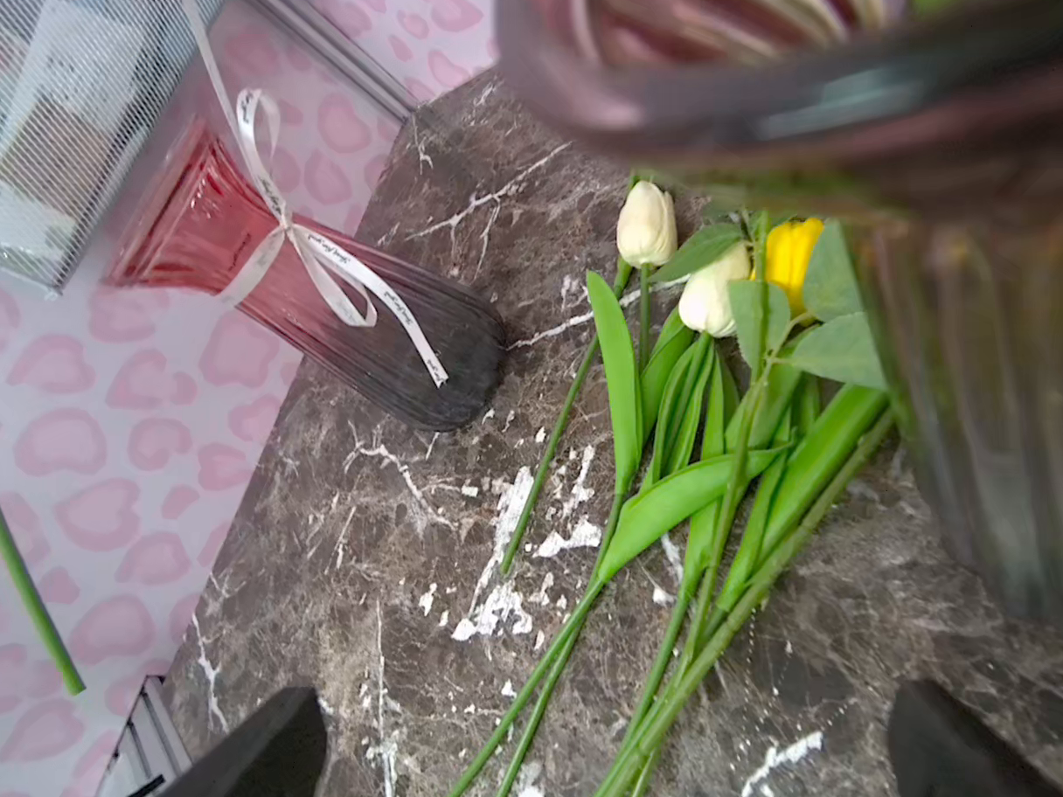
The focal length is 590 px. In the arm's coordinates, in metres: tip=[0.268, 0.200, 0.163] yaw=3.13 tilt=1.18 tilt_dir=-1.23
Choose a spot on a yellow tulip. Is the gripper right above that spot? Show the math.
Yellow tulip: pixel (790, 241)
Where the gripper would land: (896, 766)
Gap right in the picture: about 0.016 m (measured in the arm's xy plane; from this camera angle, the point appears left of the landing spot)
Gap up in the picture: about 0.182 m
Picture right, in the arm's axes = (cos(yaw), sin(yaw)) = (cos(3.13), sin(3.13)) = (-1.000, 0.012)
Picture up, in the arm's axes = (-sin(yaw), cos(yaw)) = (-0.012, -1.000)
Move = gap right * picture right + gap up * picture up = 0.016 * (-1.000, 0.012) + 0.182 * (-0.012, -1.000) = (-0.018, -0.182) m
New position = tip + move = (0.268, 0.200) + (-0.018, -0.182) = (0.250, 0.018) m
Distance to move = sqrt((-0.018)^2 + (-0.182)^2) = 0.183 m
Lined up (within 0.02 m)? 0.183 >= 0.02, so no
